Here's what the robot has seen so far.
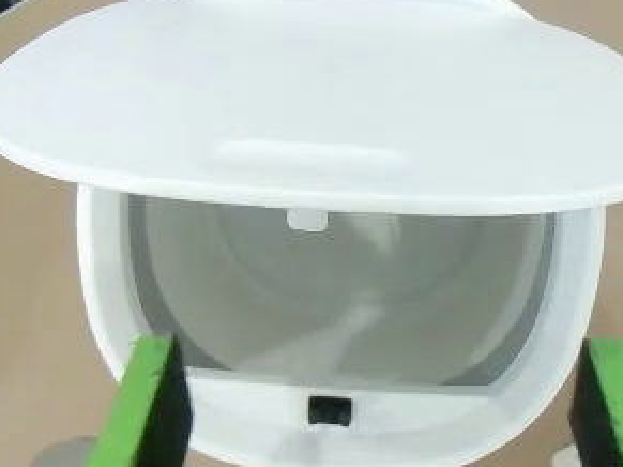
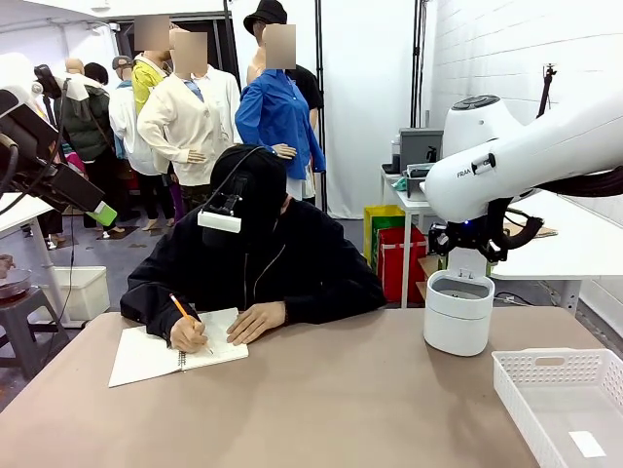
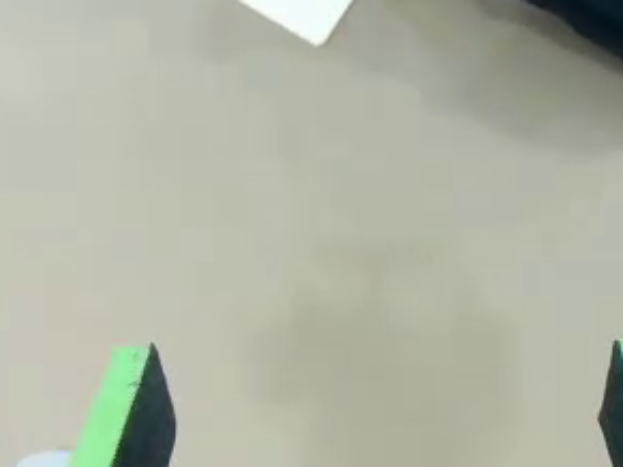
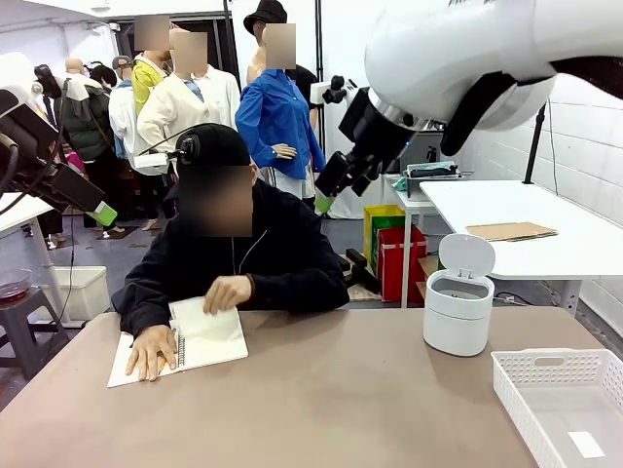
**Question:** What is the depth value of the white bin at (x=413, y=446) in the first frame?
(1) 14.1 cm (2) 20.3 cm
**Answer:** 2

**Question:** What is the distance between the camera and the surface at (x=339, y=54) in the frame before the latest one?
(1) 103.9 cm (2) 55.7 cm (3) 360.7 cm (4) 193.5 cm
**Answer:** 2

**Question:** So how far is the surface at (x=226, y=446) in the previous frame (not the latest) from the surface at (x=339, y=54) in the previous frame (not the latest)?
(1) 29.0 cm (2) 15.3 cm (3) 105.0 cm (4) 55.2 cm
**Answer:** 1

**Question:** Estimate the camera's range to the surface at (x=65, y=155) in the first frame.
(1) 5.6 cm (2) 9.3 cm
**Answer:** 2

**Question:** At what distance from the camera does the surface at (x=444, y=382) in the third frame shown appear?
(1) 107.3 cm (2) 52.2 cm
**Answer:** 2

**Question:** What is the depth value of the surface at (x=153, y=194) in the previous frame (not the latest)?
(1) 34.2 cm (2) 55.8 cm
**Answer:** 2

